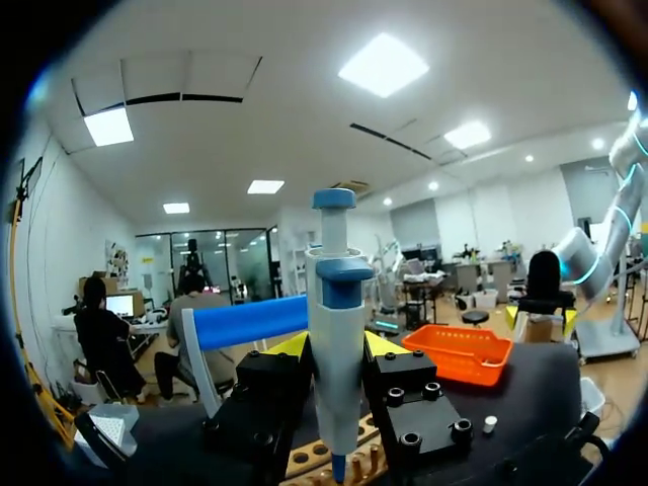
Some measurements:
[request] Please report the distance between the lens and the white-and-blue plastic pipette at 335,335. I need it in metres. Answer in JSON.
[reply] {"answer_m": 0.074}
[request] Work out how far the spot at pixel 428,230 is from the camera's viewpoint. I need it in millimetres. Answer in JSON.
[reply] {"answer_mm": 5605}
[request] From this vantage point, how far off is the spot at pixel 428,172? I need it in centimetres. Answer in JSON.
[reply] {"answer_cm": 362.9}
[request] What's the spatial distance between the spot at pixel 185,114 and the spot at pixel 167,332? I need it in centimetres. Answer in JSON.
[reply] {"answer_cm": 195.7}
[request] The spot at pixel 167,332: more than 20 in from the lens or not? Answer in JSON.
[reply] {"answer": true}
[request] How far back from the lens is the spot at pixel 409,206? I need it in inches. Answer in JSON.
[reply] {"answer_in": 239.7}
